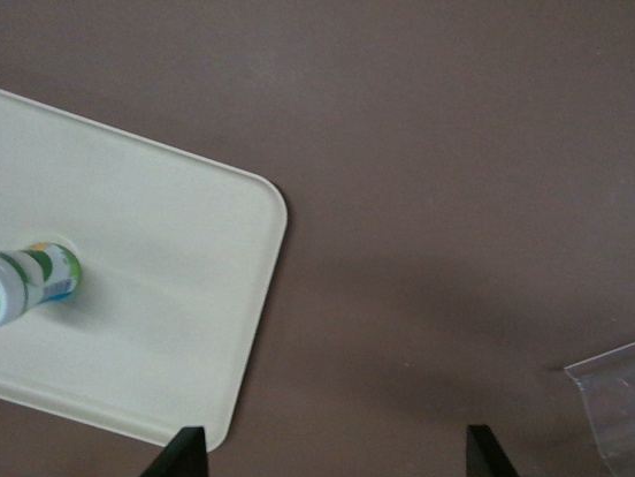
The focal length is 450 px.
Input: In the approach direction, what's the distance between the fingertips and the tray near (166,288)?
Output: 9.4 in
Input: Does reaching the tray mean moving the hand left or right?
Output: left
Input: For the gripper to line up with the tray, what vertical move in the gripper frame is needed?
Output: up: 0.5 in
